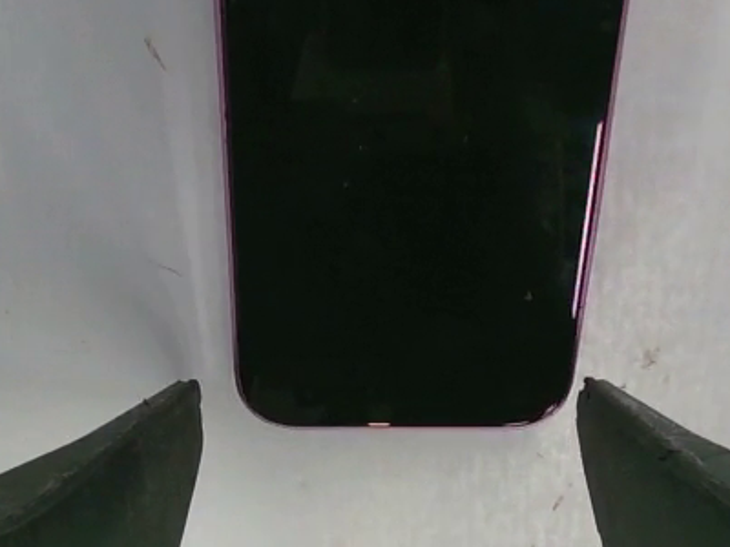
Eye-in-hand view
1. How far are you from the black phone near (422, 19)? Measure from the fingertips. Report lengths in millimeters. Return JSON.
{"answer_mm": 73}
